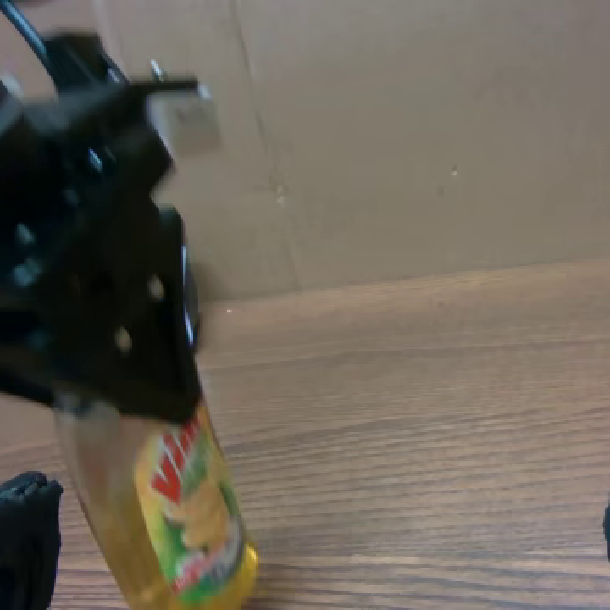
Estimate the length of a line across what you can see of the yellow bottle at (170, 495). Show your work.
Actual size ≈ 5.3 cm
Opposite edges: (90, 523), (228, 476)
Size in the image = √((228 - 90)² + (523 - 476)²) = 146 px
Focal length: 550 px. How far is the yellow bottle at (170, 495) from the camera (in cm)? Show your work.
Distance from the camera = focal length × actual size / size in the image = 550 × 5.3 / 146 = 20.0 cm
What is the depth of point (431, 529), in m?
0.315
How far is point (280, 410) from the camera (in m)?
0.447
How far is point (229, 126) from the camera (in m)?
0.586
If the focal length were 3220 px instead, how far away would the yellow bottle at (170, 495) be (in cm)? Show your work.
Distance from the camera = focal length × actual size / size in the image = 3220 × 5.3 / 146 = 116.9 cm
